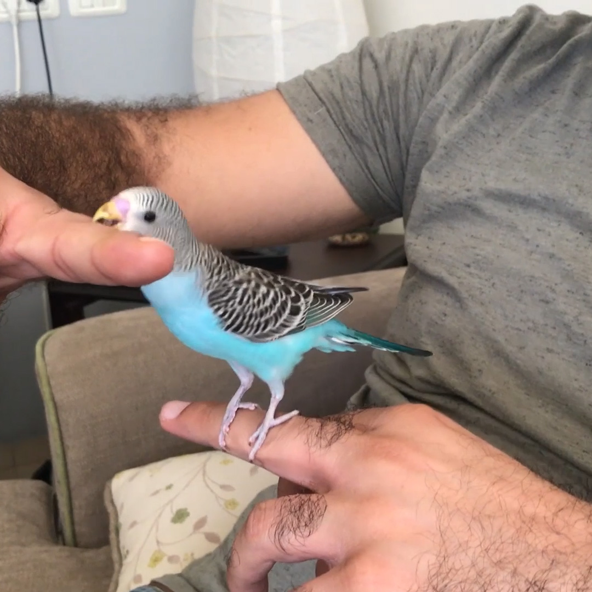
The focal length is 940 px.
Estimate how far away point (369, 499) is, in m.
0.680
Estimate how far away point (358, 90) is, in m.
0.940
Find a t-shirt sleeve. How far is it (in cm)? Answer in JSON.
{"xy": [378, 105], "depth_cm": 93.2}
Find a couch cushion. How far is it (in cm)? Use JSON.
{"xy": [157, 371], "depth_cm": 101.4}
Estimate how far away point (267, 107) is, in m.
0.955
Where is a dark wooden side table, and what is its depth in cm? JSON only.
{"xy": [296, 267], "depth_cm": 135.0}
